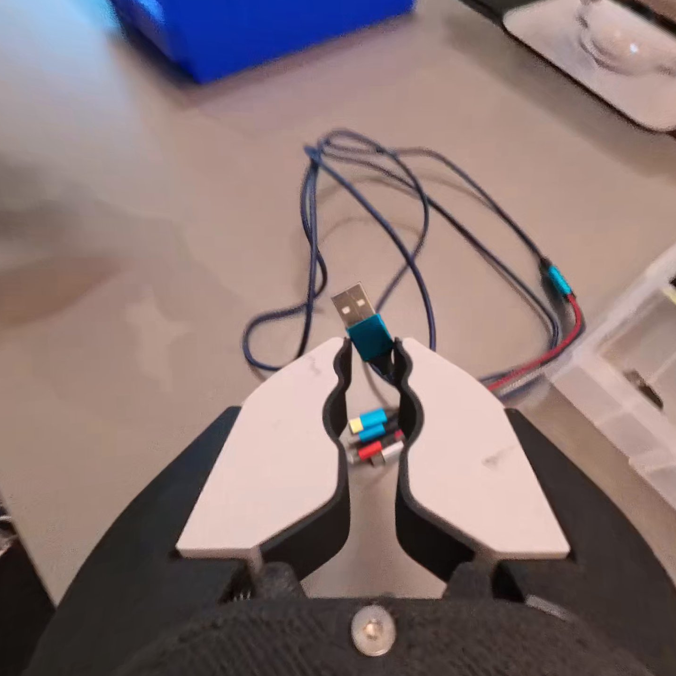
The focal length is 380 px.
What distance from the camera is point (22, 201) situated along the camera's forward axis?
30.1cm

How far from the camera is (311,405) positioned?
0.095m

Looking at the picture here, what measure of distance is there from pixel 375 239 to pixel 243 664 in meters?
0.271

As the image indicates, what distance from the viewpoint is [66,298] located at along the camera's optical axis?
261 mm

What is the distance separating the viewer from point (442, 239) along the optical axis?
0.288m

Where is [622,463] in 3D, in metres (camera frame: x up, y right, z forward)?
(-0.075, 0.171, 0.205)

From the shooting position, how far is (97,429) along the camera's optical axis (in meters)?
0.220

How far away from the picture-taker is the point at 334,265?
0.905ft

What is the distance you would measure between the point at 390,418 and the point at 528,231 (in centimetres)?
19.4

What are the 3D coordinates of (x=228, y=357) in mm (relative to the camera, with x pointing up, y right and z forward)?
(-13, -65, 241)

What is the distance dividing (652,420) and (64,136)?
44.6 centimetres

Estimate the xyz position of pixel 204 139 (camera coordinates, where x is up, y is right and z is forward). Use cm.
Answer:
(16.1, -10.6, 33.7)

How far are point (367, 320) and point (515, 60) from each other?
0.434 m

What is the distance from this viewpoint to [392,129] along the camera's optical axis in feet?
1.143

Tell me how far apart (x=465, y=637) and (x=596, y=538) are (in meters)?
0.032

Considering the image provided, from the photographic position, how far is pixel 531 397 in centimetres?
22.6

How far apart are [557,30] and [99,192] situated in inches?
19.64

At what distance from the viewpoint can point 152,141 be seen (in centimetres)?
33.4
